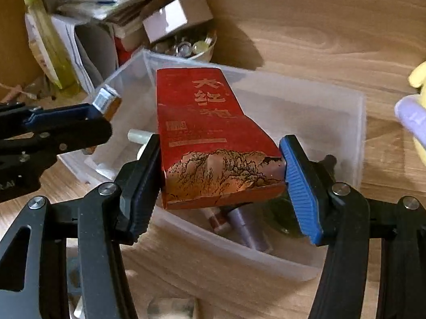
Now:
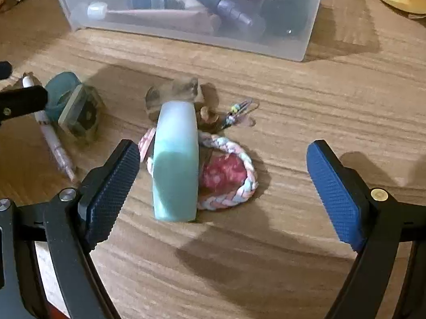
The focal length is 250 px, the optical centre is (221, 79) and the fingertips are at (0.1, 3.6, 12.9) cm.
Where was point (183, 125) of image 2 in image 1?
out of view
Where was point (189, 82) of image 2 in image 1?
[186, 304]
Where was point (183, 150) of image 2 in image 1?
out of view
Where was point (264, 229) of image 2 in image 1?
out of view
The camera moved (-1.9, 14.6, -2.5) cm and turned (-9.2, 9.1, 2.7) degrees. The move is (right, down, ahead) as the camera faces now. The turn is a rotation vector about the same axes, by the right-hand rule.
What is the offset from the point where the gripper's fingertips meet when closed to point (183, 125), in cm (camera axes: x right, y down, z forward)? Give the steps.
Match in image 1: out of view, so can't triangulate
Estimated depth ≈ 13.9 cm
Right of the camera = (x - centre x) · depth / focal length = (183 - 221) · 13.9 / 250 = -2.1 cm
Down from the camera = (y - centre y) · depth / focal length = (125 - 79) · 13.9 / 250 = 2.6 cm
From the fingertips = (right, down, depth) - fingertips = (-2.1, 2.6, 13.9) - (0.1, 3.6, 12.9) = (-2.2, -1.0, 1.0) cm
Is that point where the fingertips would close? maybe
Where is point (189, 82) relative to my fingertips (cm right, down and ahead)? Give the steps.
Match in image 1: (186, 304)
Lens distortion: too large to triangulate
Estimated depth ≈ 17.4 cm
Right of the camera = (x - centre x) · depth / focal length = (189 - 221) · 17.4 / 250 = -2.2 cm
Down from the camera = (y - centre y) · depth / focal length = (82 - 79) · 17.4 / 250 = 0.2 cm
From the fingertips = (right, down, depth) - fingertips = (-2.2, 0.2, 17.4) - (0.1, 3.6, 12.9) = (-2.3, -3.4, 4.5) cm
Is that point where the fingertips would close? no
